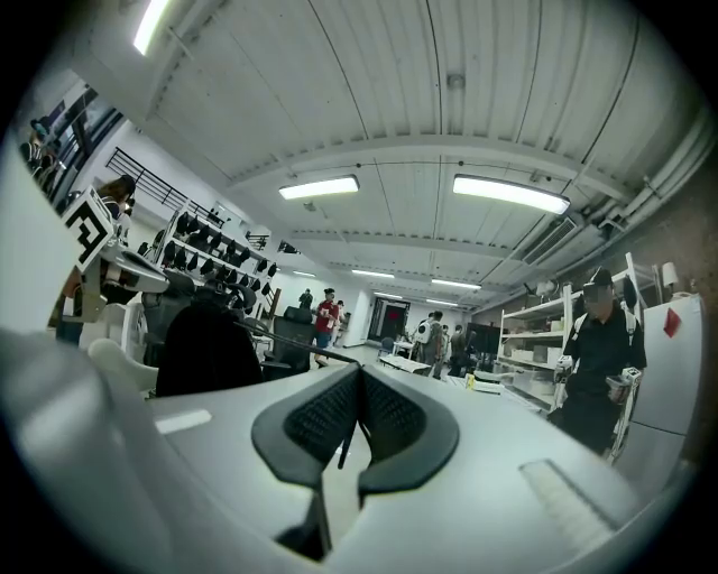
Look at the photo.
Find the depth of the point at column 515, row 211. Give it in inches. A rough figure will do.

65 in

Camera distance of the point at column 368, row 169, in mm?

1830 mm

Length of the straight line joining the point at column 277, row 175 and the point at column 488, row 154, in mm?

2651 mm

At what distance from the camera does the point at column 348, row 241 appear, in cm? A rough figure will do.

348 cm

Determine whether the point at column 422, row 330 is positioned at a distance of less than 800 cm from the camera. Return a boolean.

true

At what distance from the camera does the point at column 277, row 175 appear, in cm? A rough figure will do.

214 cm

